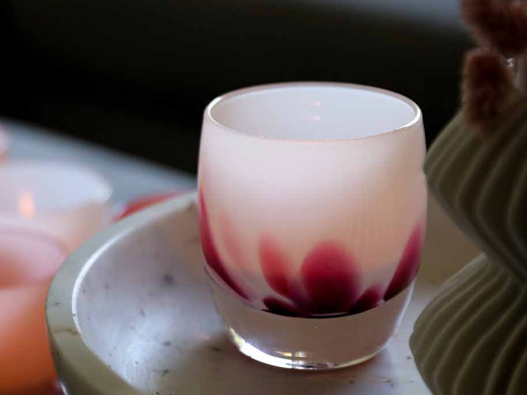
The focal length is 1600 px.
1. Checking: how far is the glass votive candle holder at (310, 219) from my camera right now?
About 47.8 centimetres
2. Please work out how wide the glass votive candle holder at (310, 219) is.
About 6.9 centimetres
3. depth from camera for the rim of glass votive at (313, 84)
About 53.2 centimetres
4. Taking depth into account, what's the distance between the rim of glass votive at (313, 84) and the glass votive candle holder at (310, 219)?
About 6.9 centimetres
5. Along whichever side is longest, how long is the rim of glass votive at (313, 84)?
About 6.8 centimetres
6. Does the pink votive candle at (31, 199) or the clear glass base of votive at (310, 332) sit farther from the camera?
The pink votive candle
